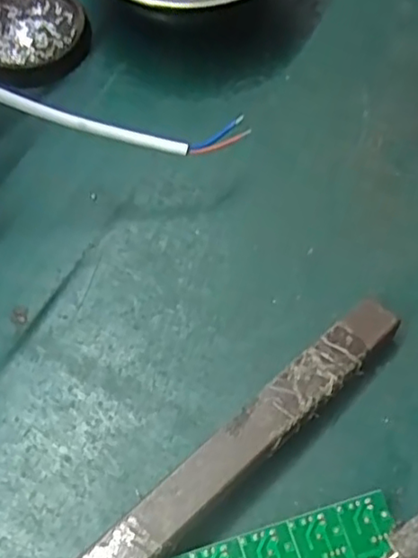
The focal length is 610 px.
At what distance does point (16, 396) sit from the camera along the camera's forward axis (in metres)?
0.275

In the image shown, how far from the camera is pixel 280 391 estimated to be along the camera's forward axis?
0.252m

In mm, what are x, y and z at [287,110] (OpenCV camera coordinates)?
(44, -91, 356)

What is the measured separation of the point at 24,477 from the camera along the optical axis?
0.837ft

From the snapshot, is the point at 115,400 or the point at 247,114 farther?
the point at 247,114

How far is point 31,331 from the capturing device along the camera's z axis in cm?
29.1

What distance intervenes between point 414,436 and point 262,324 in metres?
0.087

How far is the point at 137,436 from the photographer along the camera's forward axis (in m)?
0.264

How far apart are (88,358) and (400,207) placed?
0.583ft

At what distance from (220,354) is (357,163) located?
0.438 ft

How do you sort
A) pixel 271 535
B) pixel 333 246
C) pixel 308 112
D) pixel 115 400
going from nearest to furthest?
1. pixel 271 535
2. pixel 115 400
3. pixel 333 246
4. pixel 308 112

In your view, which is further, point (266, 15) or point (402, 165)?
point (266, 15)

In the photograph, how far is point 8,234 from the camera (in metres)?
0.319

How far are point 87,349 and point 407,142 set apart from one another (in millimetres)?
204

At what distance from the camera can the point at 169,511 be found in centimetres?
22.2

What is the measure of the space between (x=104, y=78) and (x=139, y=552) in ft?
0.861

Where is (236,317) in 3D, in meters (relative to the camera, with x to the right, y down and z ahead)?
(0.014, 0.019, 0.293)

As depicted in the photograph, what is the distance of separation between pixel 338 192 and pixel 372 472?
150 millimetres

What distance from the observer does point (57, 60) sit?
0.367 metres

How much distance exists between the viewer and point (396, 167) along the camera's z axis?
33.6cm

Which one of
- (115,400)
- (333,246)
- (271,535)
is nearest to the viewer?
(271,535)

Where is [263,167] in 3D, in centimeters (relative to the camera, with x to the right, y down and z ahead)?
(2.9, -5.7, 33.6)
